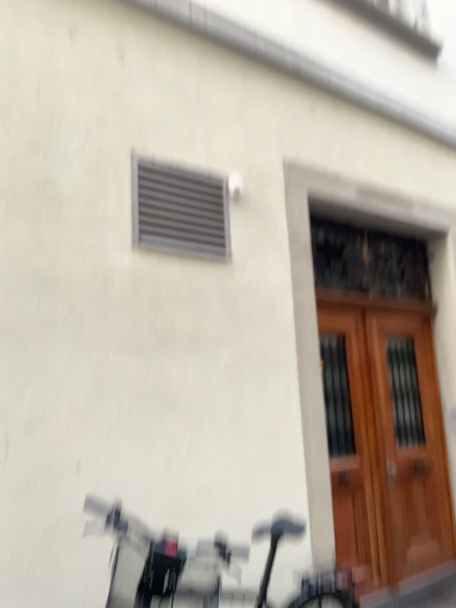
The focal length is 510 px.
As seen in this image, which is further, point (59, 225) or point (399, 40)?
point (399, 40)

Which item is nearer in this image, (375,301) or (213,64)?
(213,64)

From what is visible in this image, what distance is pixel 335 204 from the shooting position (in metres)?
3.58

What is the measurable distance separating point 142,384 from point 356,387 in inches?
74.9

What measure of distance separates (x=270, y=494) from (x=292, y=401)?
51 centimetres

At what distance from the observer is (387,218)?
3.99 m

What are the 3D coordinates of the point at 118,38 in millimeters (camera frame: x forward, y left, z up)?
(2688, 576, 1381)

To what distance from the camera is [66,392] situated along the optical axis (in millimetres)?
2186

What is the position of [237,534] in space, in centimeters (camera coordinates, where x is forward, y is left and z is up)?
(258, -4, -116)

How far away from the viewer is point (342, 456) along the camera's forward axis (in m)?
3.54

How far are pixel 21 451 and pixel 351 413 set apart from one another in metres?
2.38

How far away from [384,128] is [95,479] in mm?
3338

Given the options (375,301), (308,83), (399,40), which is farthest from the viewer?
(399,40)

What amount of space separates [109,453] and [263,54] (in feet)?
8.42

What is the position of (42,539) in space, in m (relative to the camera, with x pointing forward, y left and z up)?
(2.03, 0.73, -0.93)

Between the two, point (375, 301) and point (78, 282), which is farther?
point (375, 301)

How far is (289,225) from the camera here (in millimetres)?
3158

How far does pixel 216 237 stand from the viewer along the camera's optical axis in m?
2.87

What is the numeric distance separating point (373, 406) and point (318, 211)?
1.48 metres

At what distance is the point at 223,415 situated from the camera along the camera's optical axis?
264 cm

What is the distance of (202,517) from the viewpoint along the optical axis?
247 cm

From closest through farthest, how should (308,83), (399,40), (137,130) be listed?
(137,130) < (308,83) < (399,40)

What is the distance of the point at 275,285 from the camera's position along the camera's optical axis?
3018 millimetres
